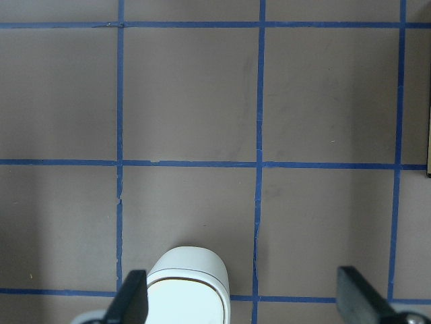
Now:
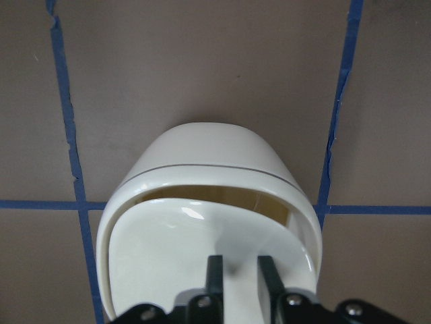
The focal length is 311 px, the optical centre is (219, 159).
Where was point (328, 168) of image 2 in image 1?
[255, 273]
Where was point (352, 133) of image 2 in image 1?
[265, 254]
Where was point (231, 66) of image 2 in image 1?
[201, 220]
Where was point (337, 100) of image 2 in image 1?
[255, 237]
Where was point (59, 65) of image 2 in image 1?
[118, 219]
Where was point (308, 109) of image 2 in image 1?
[240, 241]
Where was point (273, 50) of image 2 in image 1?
[221, 213]
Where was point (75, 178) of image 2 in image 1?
[118, 278]
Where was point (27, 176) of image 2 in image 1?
[92, 276]
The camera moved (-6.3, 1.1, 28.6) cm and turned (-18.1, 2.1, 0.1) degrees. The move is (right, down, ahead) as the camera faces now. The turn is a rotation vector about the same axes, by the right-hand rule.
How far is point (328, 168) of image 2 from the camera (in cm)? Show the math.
In image 1: (255, 273)
Lens distortion: small
With the camera's turn undone = (255, 273) rotated by (18.1, -2.1, -0.1) degrees = (242, 170)
Shift in x = 242 - 328 = -86 px
Pixels from centre = 242 - 219 = 23 px
Depth = (focal length * move right - pixels from centre * move ahead) / shift = (311 * (-6.3) - 23 * 28.6) / (-86) = (-1959.3 - 657.8) / (-86) = -2617.1 / (-86) = 30.4 cm
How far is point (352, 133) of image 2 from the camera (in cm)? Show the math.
In image 1: (265, 254)
Lens distortion: small
With the camera's turn undone = (265, 254) rotated by (18.1, -2.1, -0.1) degrees = (252, 153)
Shift in x = 252 - 352 = -100 px
Pixels from centre = 252 - 219 = 33 px
Depth = (focal length * move right - pixels from centre * move ahead) / shift = (311 * (-6.3) - 33 * 28.6) / (-100) = (-1959.3 - 943.8) / (-100) = -2903.1 / (-100) = 29.0 cm
